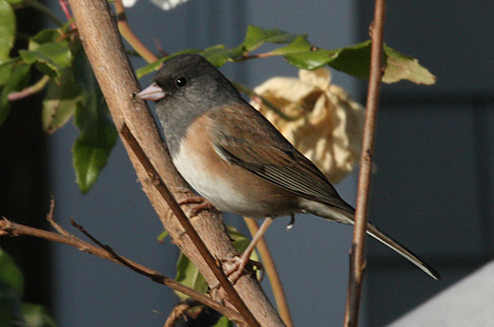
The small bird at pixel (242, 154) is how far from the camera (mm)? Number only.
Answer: 411
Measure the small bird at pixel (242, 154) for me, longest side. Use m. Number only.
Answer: 0.138
